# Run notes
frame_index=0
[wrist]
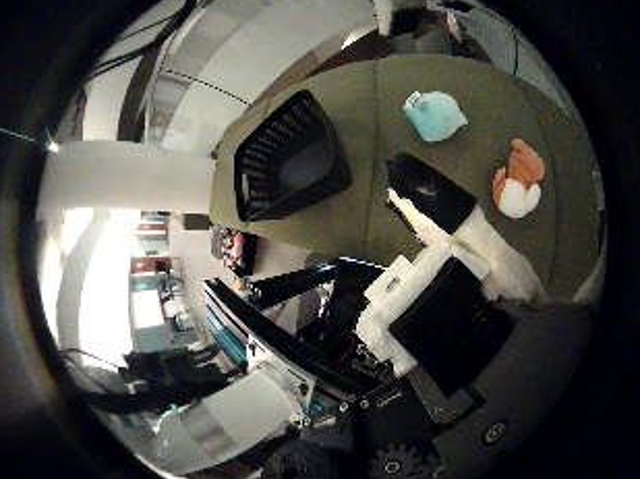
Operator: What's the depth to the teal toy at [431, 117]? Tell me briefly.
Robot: About 209mm.
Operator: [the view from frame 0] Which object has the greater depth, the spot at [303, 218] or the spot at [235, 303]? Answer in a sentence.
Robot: The farther one is the spot at [303, 218].
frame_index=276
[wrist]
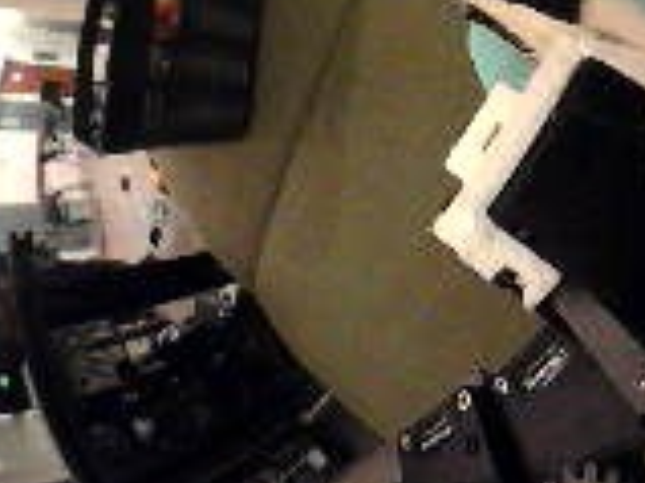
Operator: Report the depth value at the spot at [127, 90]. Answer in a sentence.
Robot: It's roughly 192mm from the lens.
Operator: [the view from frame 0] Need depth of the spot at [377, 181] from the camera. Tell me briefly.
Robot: 377mm or so.
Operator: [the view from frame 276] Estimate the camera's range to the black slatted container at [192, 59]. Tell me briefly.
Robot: 222mm, roughly.
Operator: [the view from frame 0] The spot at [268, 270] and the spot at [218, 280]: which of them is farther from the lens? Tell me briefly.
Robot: The spot at [268, 270], I'd say.
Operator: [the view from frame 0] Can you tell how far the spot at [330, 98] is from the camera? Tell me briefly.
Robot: Maybe 438mm.
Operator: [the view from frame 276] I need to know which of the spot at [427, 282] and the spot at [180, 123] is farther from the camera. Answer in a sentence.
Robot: It's the spot at [180, 123].
